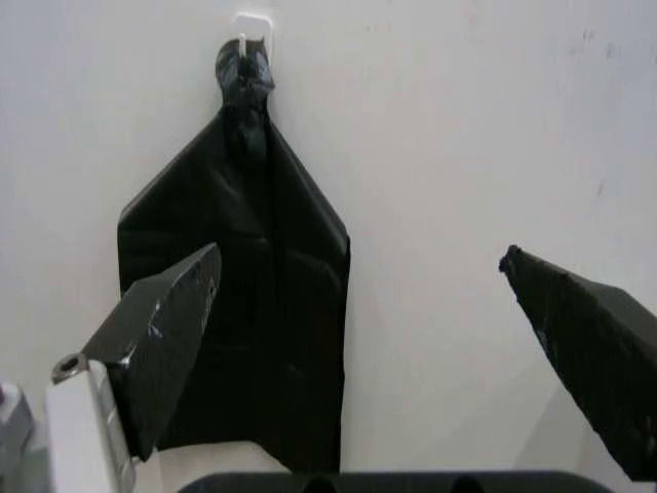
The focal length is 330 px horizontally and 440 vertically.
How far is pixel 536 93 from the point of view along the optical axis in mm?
403

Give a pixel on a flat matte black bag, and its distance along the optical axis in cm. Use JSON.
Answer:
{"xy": [247, 289], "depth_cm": 43.8}

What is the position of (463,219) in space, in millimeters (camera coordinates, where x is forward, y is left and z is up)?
(429, -180, 28)

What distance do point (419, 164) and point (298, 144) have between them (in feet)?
0.514

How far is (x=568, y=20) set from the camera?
1.279ft

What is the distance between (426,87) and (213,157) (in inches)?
10.79

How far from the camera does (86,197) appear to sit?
46.4 centimetres

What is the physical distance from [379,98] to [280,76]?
0.126 m

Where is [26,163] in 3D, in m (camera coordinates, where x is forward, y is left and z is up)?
(0.462, 0.417, 0.088)

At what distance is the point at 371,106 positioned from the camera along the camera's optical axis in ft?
1.375

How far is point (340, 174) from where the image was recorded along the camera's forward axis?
0.433 meters

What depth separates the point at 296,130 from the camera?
1.409 ft

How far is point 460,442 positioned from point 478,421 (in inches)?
1.37

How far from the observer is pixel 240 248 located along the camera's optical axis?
1.419ft

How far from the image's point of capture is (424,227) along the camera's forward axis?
17.10 inches
